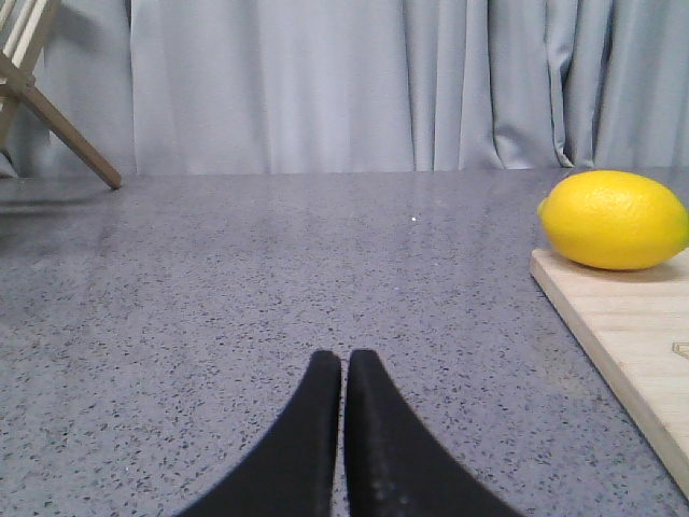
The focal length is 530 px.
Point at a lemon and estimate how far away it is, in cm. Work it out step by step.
Position in the image: (615, 220)
Opposite edges: (613, 170), (613, 269)
Size in the image = 269 − 170 = 99 px
Actual size ≈ 6.4 cm
Depth = focal length × actual size / size in the image = 530 × 6.4 / 99 = 34.3 cm
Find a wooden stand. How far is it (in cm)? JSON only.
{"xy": [67, 131], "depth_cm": 55.1}
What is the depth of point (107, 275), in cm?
41.5
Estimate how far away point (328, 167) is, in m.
0.717
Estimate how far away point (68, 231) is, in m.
0.516
